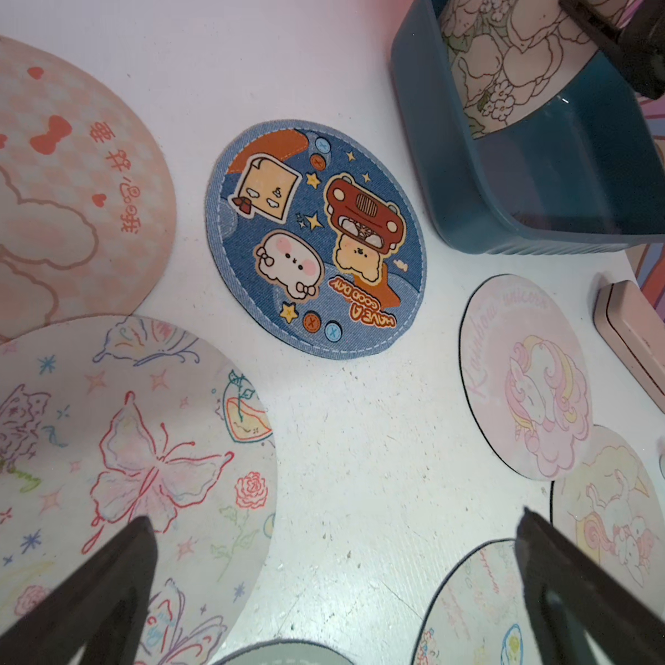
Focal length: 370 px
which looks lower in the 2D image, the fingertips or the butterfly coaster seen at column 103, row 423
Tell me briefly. In the 2D image, the fingertips appear lower than the butterfly coaster seen at column 103, row 423.
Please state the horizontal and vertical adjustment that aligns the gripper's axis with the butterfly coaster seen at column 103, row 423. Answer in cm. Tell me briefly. Go 11.6 cm left and 3.9 cm down.
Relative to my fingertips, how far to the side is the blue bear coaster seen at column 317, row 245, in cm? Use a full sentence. I need to move sideways to line up with the blue bear coaster seen at column 317, row 245, and the move is 1.0 cm left.
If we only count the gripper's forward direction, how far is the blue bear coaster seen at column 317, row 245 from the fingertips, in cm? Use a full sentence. Depth-wise, along the approach, the blue bear coaster seen at column 317, row 245 lies in front of the fingers by 20.8 cm.
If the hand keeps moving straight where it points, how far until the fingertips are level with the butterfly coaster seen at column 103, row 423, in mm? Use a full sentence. The gripper's remaining advance to be level with the butterfly coaster seen at column 103, row 423 is 86 mm.
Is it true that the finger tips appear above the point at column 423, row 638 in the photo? Yes.
